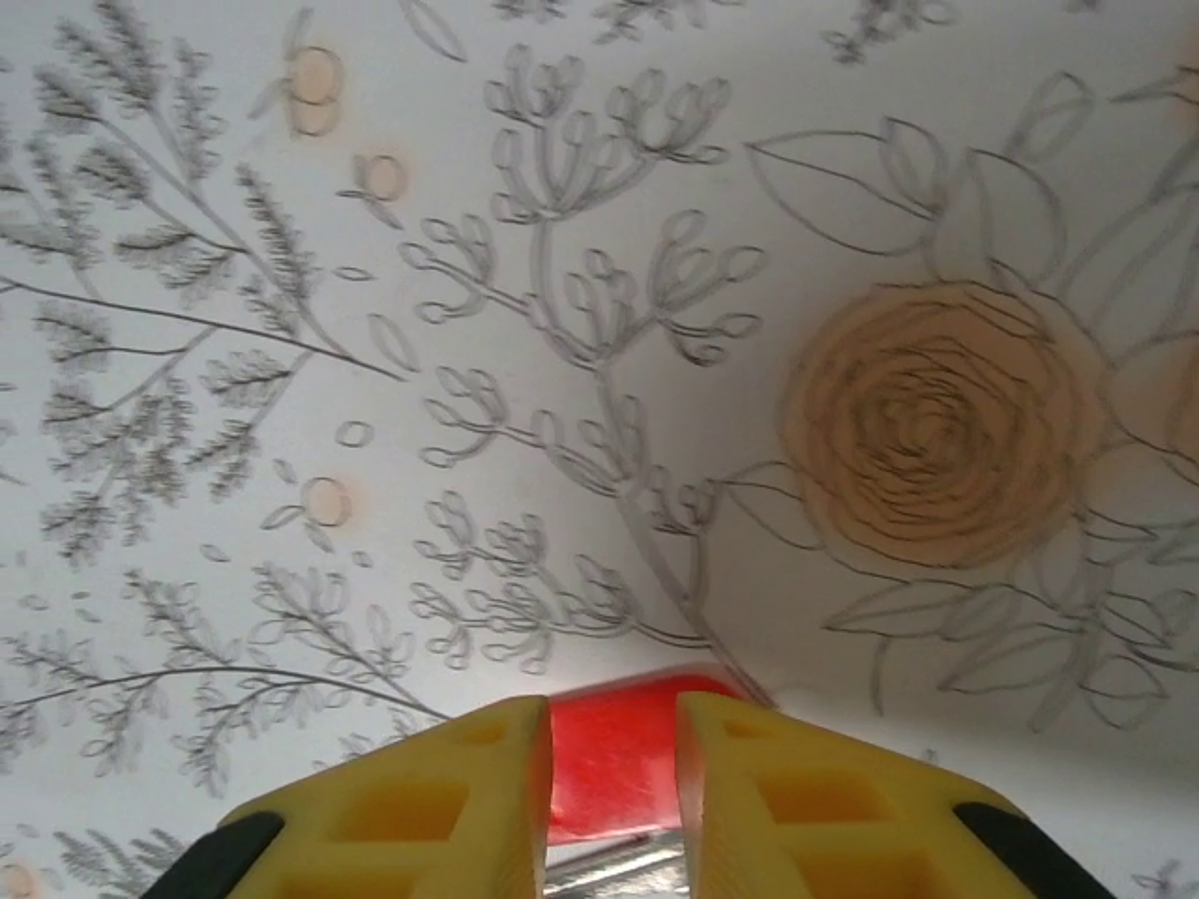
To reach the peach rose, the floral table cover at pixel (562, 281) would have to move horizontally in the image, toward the right.
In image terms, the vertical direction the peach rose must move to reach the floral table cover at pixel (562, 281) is up.
